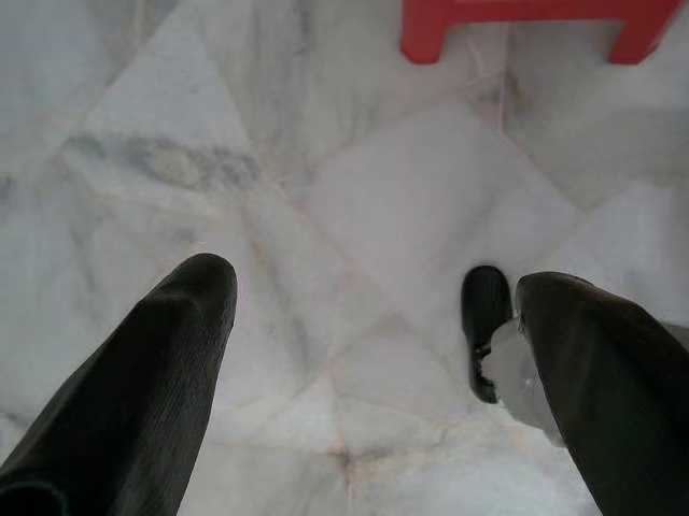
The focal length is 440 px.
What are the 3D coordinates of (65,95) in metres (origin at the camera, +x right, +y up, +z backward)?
(-0.527, 0.306, -0.805)

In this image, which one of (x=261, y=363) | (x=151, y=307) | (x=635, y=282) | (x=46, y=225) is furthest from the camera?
(x=46, y=225)

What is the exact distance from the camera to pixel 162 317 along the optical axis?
0.07 m

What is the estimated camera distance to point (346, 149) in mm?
667

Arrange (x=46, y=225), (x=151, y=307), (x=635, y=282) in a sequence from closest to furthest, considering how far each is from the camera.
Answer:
(x=151, y=307), (x=635, y=282), (x=46, y=225)

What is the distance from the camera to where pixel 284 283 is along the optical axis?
2.264 feet

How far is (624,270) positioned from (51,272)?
963mm

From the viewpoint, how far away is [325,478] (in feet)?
2.24

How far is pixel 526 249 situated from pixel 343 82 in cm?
37.3

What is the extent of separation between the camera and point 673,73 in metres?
0.58

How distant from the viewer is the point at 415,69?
646 millimetres

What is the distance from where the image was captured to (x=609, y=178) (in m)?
0.60

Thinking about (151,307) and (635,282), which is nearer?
(151,307)

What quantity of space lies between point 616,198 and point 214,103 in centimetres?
62.9

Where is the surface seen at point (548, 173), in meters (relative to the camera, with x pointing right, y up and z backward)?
(0.287, 0.121, -0.616)

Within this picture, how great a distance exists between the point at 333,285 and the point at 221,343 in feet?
1.91

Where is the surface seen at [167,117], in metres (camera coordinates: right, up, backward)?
(-0.306, 0.240, -0.735)

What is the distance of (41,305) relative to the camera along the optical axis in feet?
2.67

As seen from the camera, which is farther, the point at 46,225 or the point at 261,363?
the point at 46,225

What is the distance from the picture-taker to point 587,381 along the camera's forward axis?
0.07 m

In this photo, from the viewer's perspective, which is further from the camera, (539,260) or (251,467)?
(251,467)

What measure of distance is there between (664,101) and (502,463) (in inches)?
22.03

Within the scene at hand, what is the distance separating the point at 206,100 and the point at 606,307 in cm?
75.1
